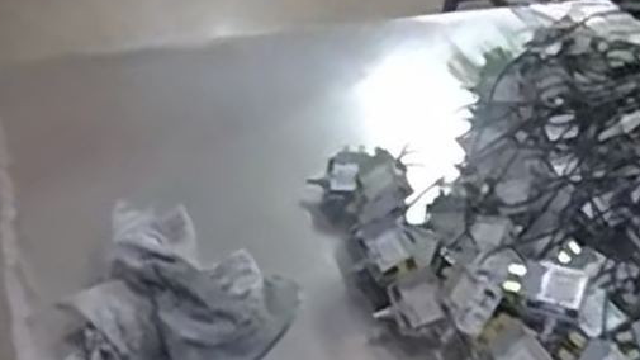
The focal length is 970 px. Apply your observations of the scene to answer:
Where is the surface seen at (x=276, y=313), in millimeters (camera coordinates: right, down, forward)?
(-33, 102, 746)

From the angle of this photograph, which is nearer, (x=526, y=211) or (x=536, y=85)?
(x=526, y=211)

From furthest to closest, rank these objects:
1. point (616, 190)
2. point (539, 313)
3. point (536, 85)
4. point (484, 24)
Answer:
point (484, 24), point (536, 85), point (616, 190), point (539, 313)

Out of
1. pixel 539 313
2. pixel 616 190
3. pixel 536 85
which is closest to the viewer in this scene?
pixel 539 313

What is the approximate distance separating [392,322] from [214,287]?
5.48 inches

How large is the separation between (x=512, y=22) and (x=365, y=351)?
20.57 inches

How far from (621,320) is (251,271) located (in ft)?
0.910

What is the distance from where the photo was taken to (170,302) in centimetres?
72.5

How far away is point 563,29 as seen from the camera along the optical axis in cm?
105.0

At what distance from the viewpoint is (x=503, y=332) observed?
2.218ft

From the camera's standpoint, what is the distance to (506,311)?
0.678m

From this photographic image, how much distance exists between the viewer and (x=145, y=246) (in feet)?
2.509

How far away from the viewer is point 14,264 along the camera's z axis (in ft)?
2.549

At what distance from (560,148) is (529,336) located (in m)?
0.227

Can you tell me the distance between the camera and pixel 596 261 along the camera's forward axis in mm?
766

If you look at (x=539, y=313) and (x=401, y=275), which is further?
(x=401, y=275)

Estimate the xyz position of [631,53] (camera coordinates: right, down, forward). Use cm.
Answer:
(32.9, -13.3, 101.0)

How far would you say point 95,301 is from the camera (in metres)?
0.738

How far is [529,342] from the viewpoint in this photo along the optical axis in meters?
0.660

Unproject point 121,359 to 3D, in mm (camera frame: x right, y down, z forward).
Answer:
(-139, 126, 688)

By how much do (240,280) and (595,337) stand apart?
268mm

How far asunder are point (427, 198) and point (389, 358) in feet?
0.468

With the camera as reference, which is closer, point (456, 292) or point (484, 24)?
point (456, 292)
